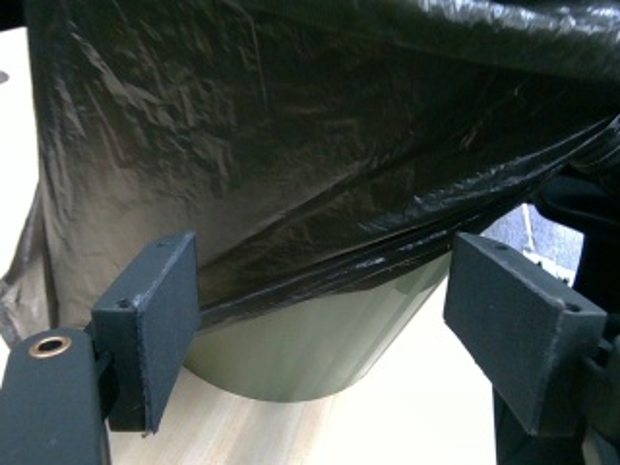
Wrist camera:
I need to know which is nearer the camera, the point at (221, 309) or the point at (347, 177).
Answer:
point at (347, 177)
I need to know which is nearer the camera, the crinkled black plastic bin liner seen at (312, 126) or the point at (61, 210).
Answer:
crinkled black plastic bin liner seen at (312, 126)
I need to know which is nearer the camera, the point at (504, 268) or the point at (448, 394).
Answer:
point at (504, 268)
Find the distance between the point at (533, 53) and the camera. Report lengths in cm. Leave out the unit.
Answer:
9.1
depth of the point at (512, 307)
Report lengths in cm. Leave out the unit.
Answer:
7.9
